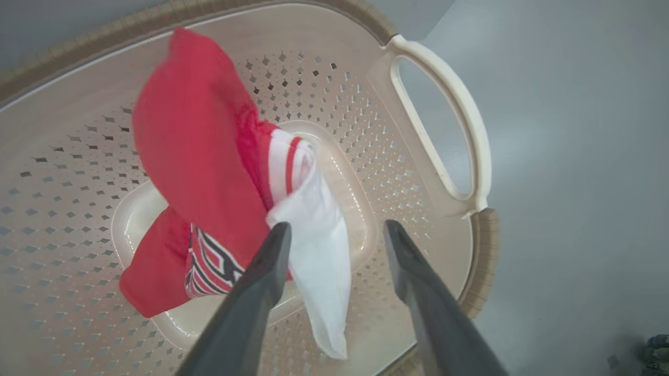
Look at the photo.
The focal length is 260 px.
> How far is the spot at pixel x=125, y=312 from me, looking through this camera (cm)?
17.0 centimeters
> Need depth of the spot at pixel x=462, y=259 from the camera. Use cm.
11.7 centimeters
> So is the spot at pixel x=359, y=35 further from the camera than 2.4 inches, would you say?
yep
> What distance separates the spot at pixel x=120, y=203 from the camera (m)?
0.175 meters
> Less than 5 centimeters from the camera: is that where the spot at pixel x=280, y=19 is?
nope
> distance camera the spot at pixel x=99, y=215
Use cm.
17.0 centimeters
